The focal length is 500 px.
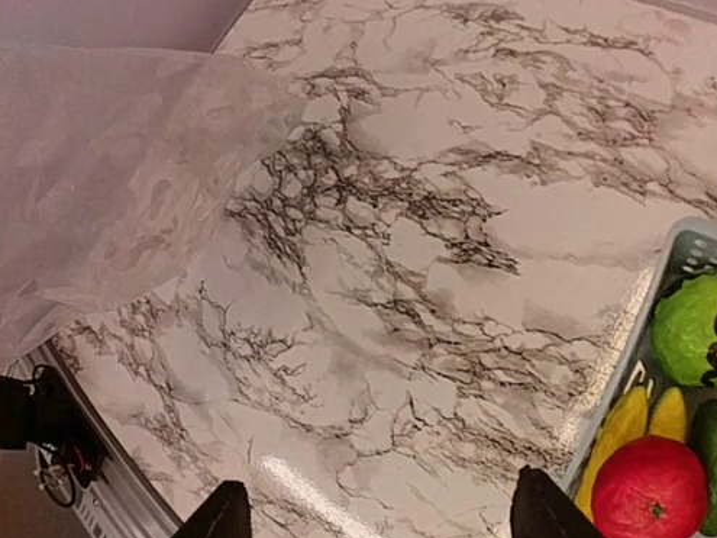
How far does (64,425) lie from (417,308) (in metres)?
0.48

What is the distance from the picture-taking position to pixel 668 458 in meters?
0.23

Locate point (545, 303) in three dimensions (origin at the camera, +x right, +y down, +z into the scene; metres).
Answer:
(0.147, 0.028, 0.375)

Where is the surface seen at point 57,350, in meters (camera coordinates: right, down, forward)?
(-0.445, 0.123, 0.643)

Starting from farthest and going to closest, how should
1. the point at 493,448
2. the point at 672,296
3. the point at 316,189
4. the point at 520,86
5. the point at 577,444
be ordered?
1. the point at 316,189
2. the point at 520,86
3. the point at 493,448
4. the point at 577,444
5. the point at 672,296

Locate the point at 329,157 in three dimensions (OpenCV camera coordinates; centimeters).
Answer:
(-3.1, -11.7, 51.6)

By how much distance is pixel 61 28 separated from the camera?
1.832 feet

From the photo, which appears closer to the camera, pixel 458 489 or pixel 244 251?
pixel 458 489

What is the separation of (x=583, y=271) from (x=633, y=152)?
4.57 inches

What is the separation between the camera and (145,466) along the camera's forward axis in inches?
19.79

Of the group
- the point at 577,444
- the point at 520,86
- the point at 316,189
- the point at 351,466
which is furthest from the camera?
the point at 316,189

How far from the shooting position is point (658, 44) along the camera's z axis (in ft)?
1.27

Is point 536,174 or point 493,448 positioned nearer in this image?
point 493,448

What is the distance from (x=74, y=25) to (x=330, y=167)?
1.471 ft

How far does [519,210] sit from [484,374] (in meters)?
0.14

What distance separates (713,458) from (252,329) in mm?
413

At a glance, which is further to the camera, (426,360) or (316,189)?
(316,189)

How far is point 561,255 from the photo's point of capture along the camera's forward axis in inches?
14.95

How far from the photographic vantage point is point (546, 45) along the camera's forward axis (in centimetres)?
44.2

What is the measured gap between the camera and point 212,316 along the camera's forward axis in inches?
20.50

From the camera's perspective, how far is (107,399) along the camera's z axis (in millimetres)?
561

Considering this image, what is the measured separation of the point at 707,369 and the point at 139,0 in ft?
2.66

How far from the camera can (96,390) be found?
1.887 feet
